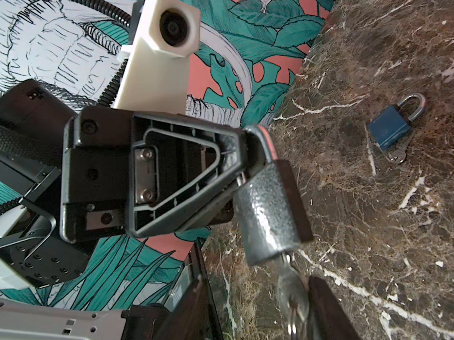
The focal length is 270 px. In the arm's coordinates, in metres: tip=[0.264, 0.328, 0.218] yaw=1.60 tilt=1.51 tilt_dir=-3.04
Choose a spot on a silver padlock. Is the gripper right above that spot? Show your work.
Silver padlock: pixel (268, 217)
Going straight down, the gripper lands: below the image
Error right in the image ≈ 0.021 m
Error up in the image ≈ 0.010 m
Image right, in the arm's axes = (cos(yaw), sin(yaw)) = (cos(1.60), sin(1.60)) = (-0.029, 1.000)
Image up, in the arm's axes = (-sin(yaw), cos(yaw)) = (-1.000, -0.029)
Move = error right × image right + error up × image up = 0.021 × (-0.029, 1.000) + 0.010 × (-1.000, -0.029) = (-0.011, 0.021) m
Goal = tip + move = (0.264, 0.328) + (-0.011, 0.021) = (0.253, 0.349) m
Length of the move = √((-0.011)² + 0.021²) = 0.024 m
Lined up (within 0.02 m)? 0.024 ≥ 0.02, so no
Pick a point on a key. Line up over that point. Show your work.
Key: pixel (288, 284)
Going straight down, the gripper lands: below the image
Error right in the image ≈ 0.014 m
Error up in the image ≈ -0.003 m
Image right, in the arm's axes = (cos(yaw), sin(yaw)) = (cos(1.60), sin(1.60)) = (-0.029, 1.000)
Image up, in the arm's axes = (-sin(yaw), cos(yaw)) = (-1.000, -0.029)
Move = error right × image right + error up × image up = 0.014 × (-0.029, 1.000) + (-0.003) × (-1.000, -0.029) = (0.003, 0.014) m
Goal = tip + move = (0.264, 0.328) + (0.003, 0.014) = (0.267, 0.342) m
Length of the move = √(0.003² + 0.014²) = 0.014 m
Already lined up (within 0.02 m)? 0.014 < 0.02, so yes
